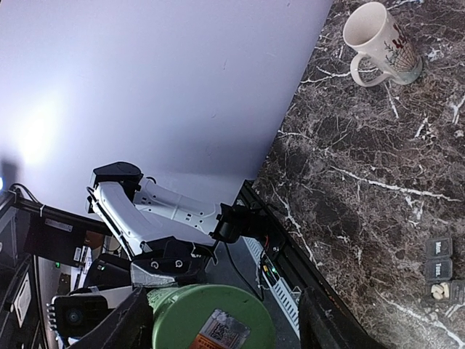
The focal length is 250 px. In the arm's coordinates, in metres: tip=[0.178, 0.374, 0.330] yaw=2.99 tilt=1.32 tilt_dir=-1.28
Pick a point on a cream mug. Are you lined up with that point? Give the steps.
Cream mug: at (368, 29)
Where the gripper would land if lowered vertically: (226, 301)
Gap right in the picture ≈ 0.106 m
Gap up in the picture ≈ 0.371 m
Picture right, in the arm's axes = (cos(yaw), sin(yaw)) = (cos(2.99), sin(2.99)) = (-0.989, 0.151)
Picture up, in the arm's axes = (-sin(yaw), cos(yaw)) = (-0.151, -0.989)
Move = gap right · picture right + gap up · picture up = 0.106 · (-0.989, 0.151) + 0.371 · (-0.151, -0.989) = (-0.161, -0.351) m
Goal = tip + move = (0.178, 0.374) + (-0.161, -0.351) = (0.017, 0.023) m
Distance to move = √((-0.161)² + (-0.351)²) = 0.386 m
Lined up (within 0.02 m)? 0.386 ≥ 0.02, so no
